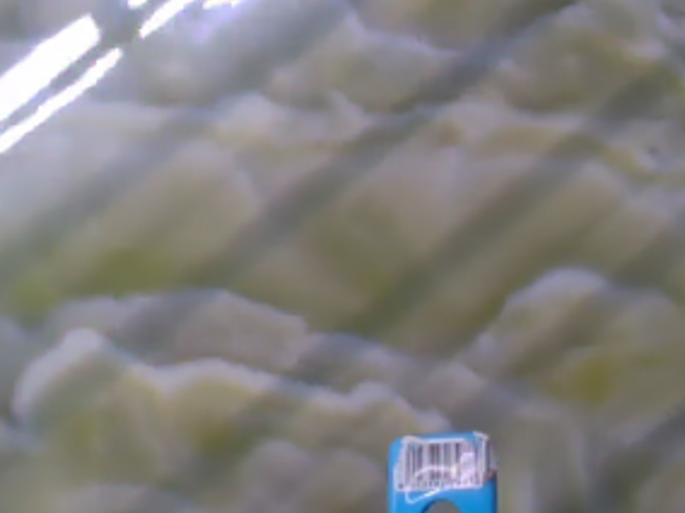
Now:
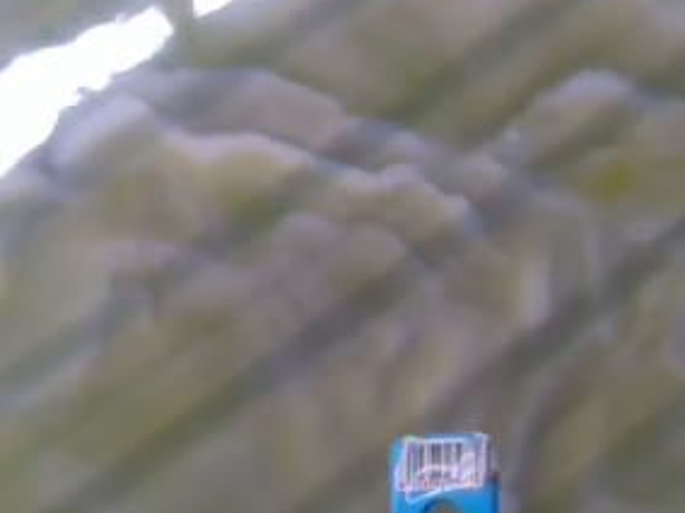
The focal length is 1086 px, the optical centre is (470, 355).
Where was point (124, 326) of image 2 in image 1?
out of view
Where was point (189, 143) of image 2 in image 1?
[151, 375]
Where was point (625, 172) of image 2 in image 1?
[607, 372]
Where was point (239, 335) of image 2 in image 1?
out of view
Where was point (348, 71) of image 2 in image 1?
[311, 285]
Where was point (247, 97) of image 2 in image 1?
[208, 321]
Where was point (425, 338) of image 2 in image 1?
out of view
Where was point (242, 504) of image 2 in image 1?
out of view
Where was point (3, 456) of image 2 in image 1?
out of view
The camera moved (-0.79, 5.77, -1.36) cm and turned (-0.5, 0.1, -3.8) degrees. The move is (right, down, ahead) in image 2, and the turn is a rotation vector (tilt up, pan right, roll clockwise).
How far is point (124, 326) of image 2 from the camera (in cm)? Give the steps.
Match in image 1: out of view, so can't triangulate
Depth ≈ 30.0 cm
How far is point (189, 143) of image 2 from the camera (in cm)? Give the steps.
Match in image 1: (151, 375)
Lens distortion: small
Without the rotation = (151, 375) rotated by (0.5, -0.1, 3.8) degrees = (149, 344)
Parallax in y = 344 - 143 = 201 px
Pixels from centre = 344 - 355 = -11 px
Depth = (focal length · move down - pixels from centre · move ahead) / parallax = (1086 · 5.77 - (-11) · (-1.36)) / 201 = (6266.22 - 14.96) / 201 = 6251.26 / 201 = 31.1 cm
